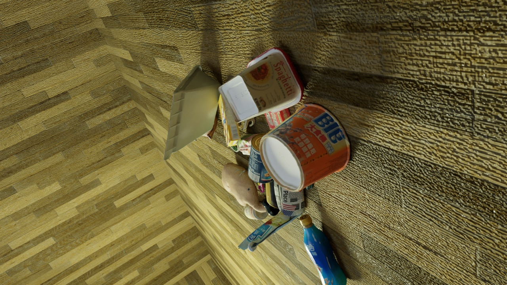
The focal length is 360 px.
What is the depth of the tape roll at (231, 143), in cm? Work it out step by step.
Edge pixels: (224, 133), (237, 152)
Physical size ≈ 7.5 cm
Size in the image = √((237 - 224)² + (152 - 133)²) = 23 px
Distance = focal length × physical size / size in the image = 360 × 7.5 / 23 = 117.4 cm
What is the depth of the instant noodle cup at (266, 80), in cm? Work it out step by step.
Edge pixels: (229, 106), (295, 70)
Physical size ≈ 14.2 cm
Size in the image = √((295 - 229)² + (106 - 70)²) = 75 px
Distance = focal length × physical size / size in the image = 360 × 14.2 / 75 = 68.2 cm
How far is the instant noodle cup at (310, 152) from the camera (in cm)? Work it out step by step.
Edge pixels: (268, 171), (342, 125)
Physical size ≈ 16.6 cm
Size in the image = √((342 - 268)² + (171 - 125)²) = 87 px
Distance = focal length × physical size / size in the image = 360 × 16.6 / 87 = 68.7 cm
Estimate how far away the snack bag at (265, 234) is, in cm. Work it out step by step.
Edge pixels: (238, 247), (299, 215)
Physical size ≈ 19.4 cm
Size in the image = √((299 - 238)² + (247 - 215)²) = 69 px
Distance = focal length × physical size / size in the image = 360 × 19.4 / 69 = 101.2 cm
